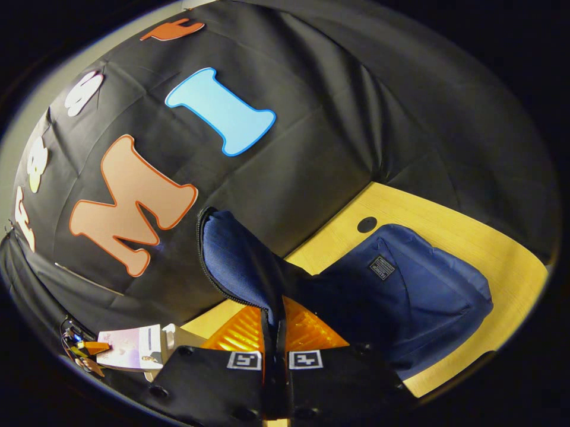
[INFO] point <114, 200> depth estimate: 35.3 cm
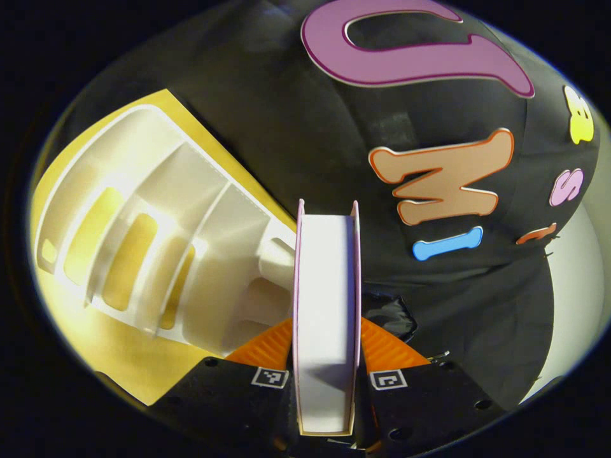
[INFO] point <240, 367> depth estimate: 6.6 cm
